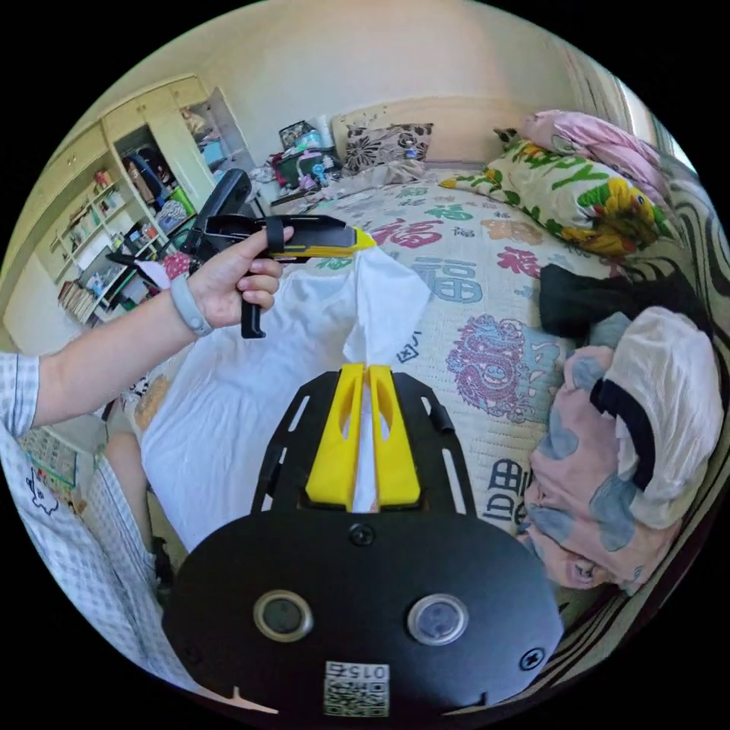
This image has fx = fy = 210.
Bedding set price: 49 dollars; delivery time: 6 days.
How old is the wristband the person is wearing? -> I can't tell the wristband's age from a photo.
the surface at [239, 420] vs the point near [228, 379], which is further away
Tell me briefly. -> the point near [228, 379]
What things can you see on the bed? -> Pillows, white fabric, a patterned cover and piled clothes.
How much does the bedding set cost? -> The bedding set costs 49 dollars.
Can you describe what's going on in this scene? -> In a bedroom, a person is holding a black and yellow gripper that pinches a piece of white fabric over a bed. A second yellow-tipped gripper is in the foreground, and the bed has a patterned cover with pillows and clothes on it. Shelves and cabinets stand in the background on the left.
